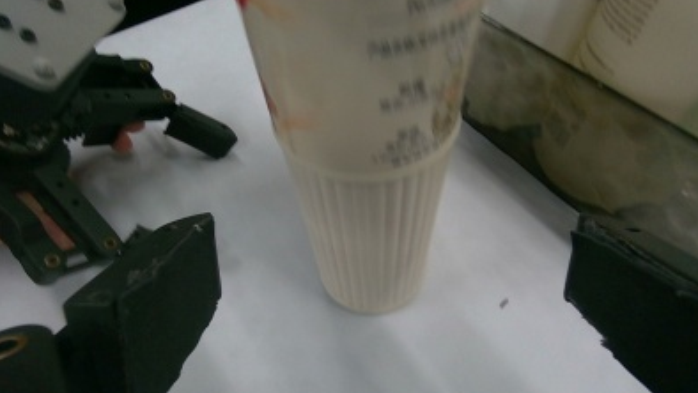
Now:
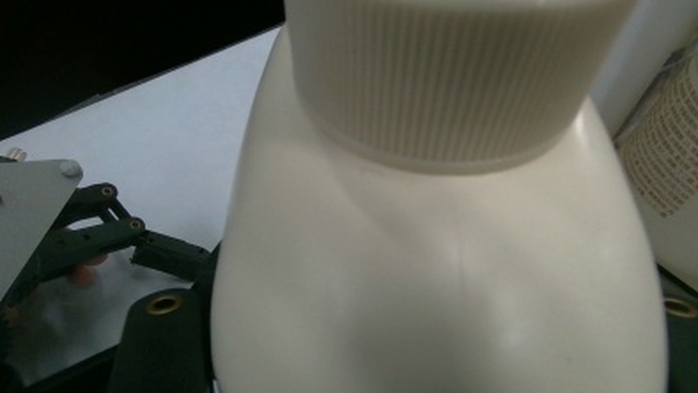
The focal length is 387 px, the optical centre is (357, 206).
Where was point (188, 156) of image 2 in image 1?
[215, 66]
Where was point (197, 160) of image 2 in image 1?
[223, 69]
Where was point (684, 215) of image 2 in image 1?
[645, 34]
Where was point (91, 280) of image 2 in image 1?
[130, 153]
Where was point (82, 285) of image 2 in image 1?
[123, 157]
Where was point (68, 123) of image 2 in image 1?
[112, 42]
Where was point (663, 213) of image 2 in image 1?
[629, 39]
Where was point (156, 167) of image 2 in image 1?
[187, 74]
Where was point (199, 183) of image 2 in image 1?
[224, 86]
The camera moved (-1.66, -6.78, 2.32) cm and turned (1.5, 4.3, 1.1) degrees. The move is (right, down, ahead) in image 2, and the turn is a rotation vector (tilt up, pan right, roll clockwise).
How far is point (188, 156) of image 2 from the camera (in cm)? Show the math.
In image 1: (215, 66)
Lens distortion: small
Without the rotation = (215, 66) rotated by (-1.5, -4.3, -1.1) degrees = (180, 76)
Disparity in y = 76 − 156 = -80 px
Pixels from centre = 76 − 206 = -130 px
Depth = (focal length × move down − pixels from centre × move ahead) / disparity = (387 × (-6.78) − (-130) × 2.32) / (-80) = (-2623.86 − (-301.6)) / (-80) = -2322.26 / (-80) = 29.0 cm
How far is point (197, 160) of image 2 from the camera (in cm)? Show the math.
In image 1: (223, 69)
Lens distortion: small
Without the rotation = (223, 69) rotated by (-1.5, -4.3, -1.1) degrees = (188, 79)
Disparity in y = 79 − 160 = -81 px
Pixels from centre = 79 − 206 = -127 px
Depth = (focal length × move down − pixels from centre × move ahead) / disparity = (387 × (-6.78) − (-127) × 2.32) / (-81) = (-2623.86 − (-294.64)) / (-81) = -2329.22 / (-81) = 28.8 cm
